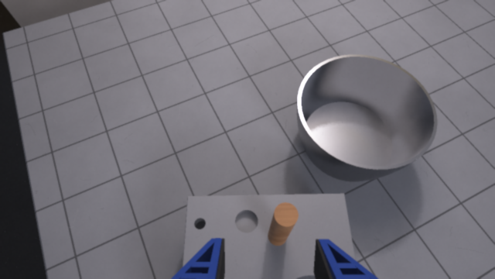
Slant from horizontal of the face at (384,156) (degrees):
1 degree
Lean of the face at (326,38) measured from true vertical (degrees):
90 degrees
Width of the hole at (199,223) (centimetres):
0.8 cm
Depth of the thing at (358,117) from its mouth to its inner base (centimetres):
5.6 cm
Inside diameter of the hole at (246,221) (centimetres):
1.6 cm
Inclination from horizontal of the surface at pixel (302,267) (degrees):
0 degrees
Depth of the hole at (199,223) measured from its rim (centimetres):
0.9 cm
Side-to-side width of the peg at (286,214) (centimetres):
1.3 cm
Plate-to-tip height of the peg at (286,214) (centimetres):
5.5 cm
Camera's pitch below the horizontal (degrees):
61 degrees
